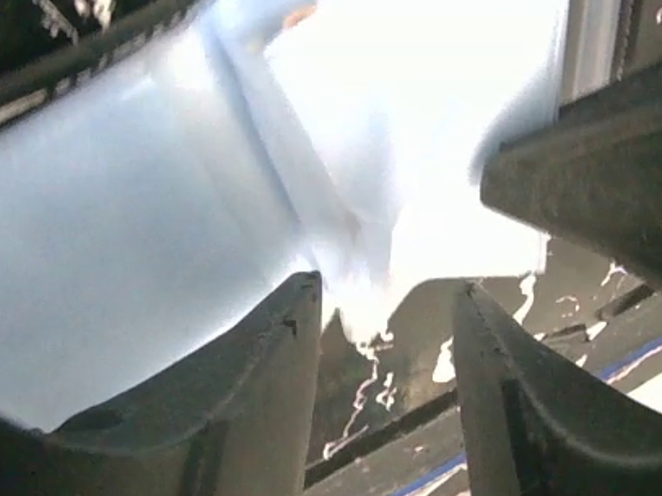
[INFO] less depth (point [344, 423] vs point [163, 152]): point [163, 152]
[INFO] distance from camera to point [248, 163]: 12.4 cm
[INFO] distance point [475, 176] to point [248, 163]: 5.1 cm
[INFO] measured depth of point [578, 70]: 14.1 cm
